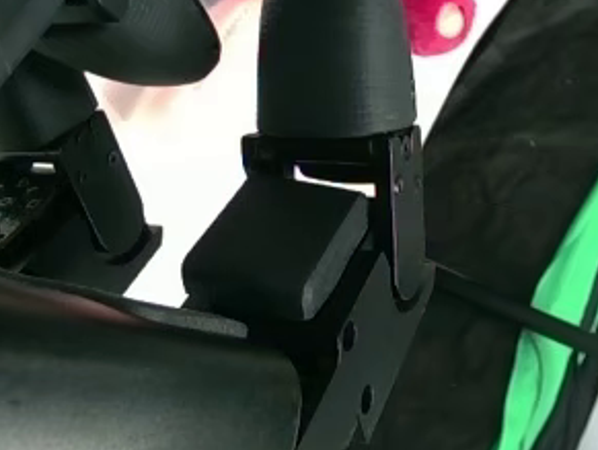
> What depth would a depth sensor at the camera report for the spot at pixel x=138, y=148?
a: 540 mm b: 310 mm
b
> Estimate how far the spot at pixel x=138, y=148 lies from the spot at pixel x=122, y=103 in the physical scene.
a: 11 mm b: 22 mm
b
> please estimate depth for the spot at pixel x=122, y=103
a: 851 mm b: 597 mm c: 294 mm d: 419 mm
c
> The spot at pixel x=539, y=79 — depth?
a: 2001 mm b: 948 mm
b
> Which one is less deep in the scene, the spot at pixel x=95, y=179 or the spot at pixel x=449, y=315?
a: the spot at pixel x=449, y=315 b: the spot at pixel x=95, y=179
b
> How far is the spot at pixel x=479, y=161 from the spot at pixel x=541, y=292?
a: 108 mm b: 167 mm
b
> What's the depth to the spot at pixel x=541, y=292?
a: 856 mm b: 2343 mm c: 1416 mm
a
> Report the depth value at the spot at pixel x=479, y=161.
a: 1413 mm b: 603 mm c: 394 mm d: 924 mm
d
